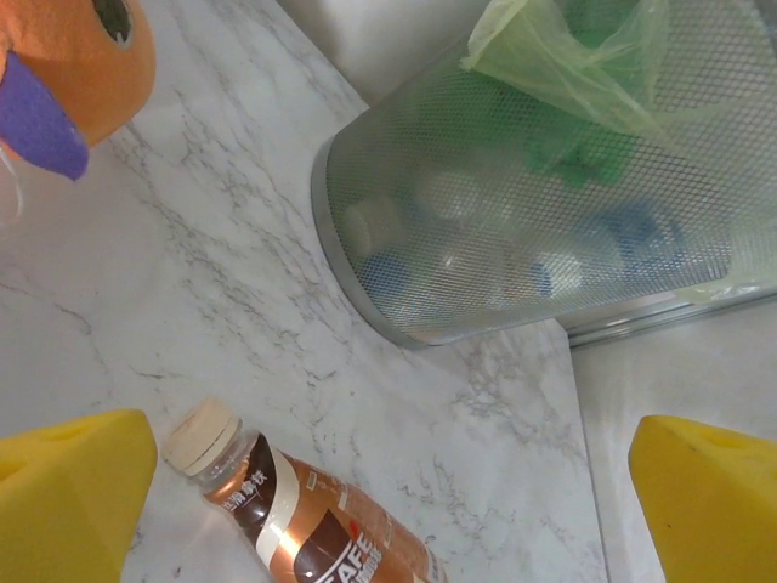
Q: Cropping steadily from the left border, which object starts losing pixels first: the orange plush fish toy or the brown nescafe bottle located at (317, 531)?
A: The orange plush fish toy.
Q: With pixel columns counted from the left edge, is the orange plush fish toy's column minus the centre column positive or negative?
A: Negative.
